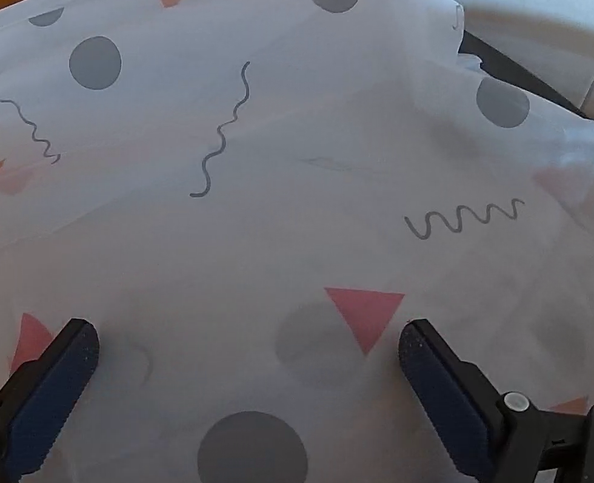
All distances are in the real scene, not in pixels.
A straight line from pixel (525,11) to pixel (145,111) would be 14.9 inches long.
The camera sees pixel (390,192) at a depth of 6.3 inches.
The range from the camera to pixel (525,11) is 11.0 inches.
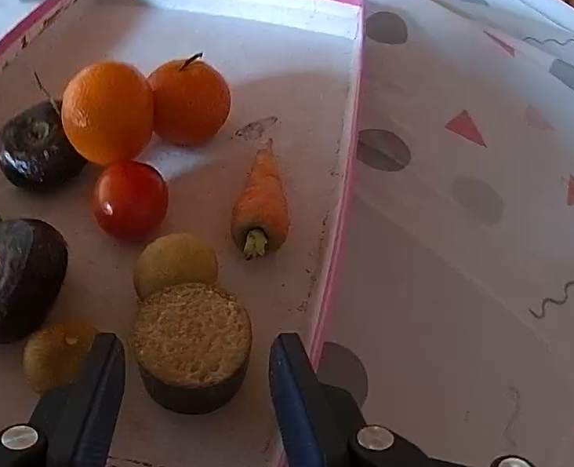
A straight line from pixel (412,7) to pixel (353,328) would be 9.3 inches long.
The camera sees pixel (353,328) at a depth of 6.9 inches.
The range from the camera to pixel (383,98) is 10.2 inches.
